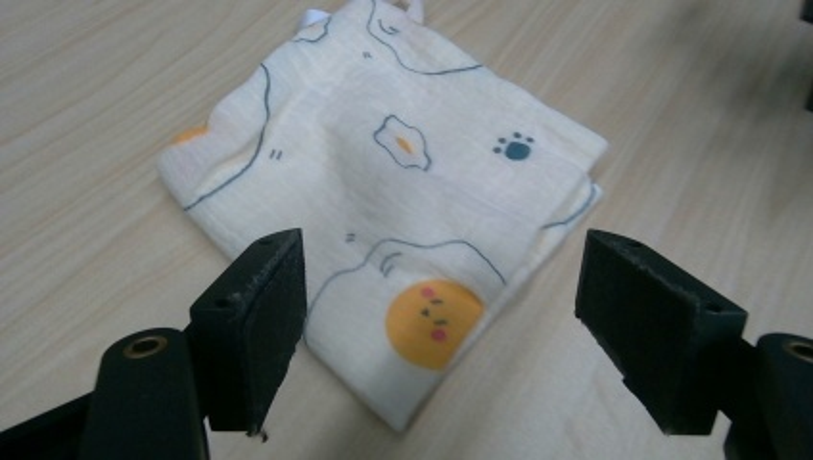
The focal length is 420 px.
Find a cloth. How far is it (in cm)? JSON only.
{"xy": [403, 161], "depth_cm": 17.6}
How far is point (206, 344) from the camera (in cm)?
6.6
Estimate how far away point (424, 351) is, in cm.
14.6
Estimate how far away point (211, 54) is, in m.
0.22
